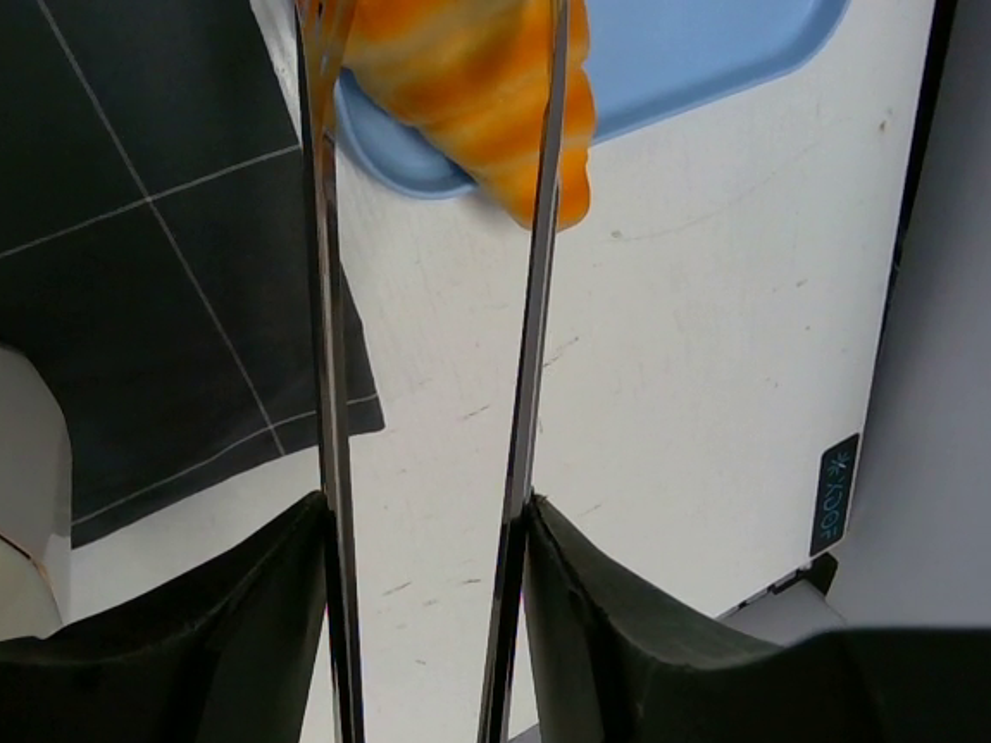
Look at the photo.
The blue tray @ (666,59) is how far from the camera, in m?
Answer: 0.260 meters
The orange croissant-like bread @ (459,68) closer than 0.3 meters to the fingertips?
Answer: yes
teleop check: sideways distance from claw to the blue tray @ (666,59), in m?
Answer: 0.087 meters to the right
